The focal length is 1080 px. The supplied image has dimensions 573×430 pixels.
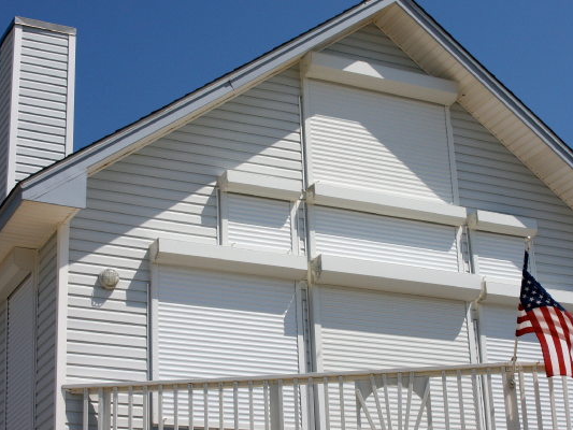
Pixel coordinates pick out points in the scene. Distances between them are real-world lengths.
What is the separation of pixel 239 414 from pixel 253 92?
4.17 m

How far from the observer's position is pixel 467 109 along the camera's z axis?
15.3 metres

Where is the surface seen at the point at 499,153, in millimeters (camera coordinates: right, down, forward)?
(3008, -874, 15217)

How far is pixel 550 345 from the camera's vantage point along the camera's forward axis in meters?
9.90

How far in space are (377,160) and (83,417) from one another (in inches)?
212

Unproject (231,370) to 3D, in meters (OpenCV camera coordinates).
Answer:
(-0.62, 1.76, 12.34)

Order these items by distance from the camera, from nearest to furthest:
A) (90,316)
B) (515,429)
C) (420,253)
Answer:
1. (515,429)
2. (90,316)
3. (420,253)

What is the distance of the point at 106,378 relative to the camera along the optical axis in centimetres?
1162

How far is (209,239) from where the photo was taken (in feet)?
42.0

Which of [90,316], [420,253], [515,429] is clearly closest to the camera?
[515,429]

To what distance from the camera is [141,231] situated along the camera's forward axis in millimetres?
12517

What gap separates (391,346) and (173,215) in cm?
311

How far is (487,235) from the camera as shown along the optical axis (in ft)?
47.7

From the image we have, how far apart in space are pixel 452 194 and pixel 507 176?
1084 mm

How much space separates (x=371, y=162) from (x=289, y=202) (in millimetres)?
1447

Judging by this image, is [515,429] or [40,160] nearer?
[515,429]

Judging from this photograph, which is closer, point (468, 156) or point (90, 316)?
point (90, 316)

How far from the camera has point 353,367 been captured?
42.6 ft

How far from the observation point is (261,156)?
13.6 meters

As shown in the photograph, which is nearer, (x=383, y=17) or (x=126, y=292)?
(x=126, y=292)

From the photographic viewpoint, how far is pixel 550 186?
15319 mm

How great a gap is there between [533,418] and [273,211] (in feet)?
14.6

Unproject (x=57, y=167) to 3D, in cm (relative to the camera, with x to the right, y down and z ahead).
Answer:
(-238, -50, 1137)
